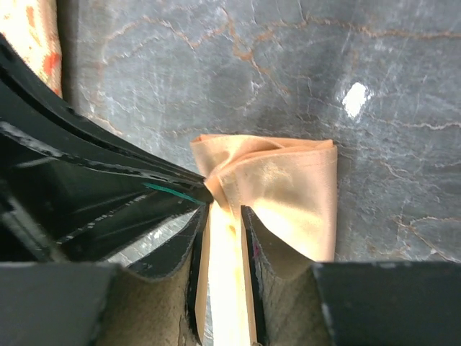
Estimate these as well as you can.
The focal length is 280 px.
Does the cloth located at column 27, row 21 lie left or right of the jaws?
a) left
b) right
a

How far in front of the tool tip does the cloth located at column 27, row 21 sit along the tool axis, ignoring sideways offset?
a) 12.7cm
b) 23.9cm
b

